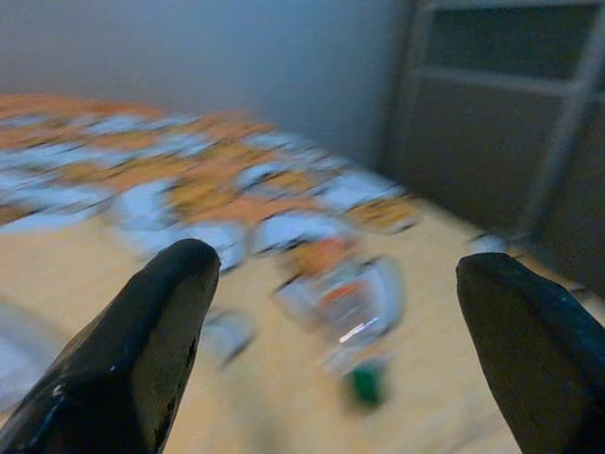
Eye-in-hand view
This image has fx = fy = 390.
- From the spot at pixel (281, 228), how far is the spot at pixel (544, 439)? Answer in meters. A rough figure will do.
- Approximately 0.41 m.
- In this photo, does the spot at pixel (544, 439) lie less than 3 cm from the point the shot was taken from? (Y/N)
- N.
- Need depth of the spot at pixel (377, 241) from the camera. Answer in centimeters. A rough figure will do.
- The spot at pixel (377, 241) sits about 46 cm away.
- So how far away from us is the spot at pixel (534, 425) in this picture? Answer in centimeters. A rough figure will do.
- Estimated at 7 cm.
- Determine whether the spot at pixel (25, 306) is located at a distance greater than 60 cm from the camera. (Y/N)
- N.
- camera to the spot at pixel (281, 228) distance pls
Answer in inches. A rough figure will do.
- Its depth is about 19 in.
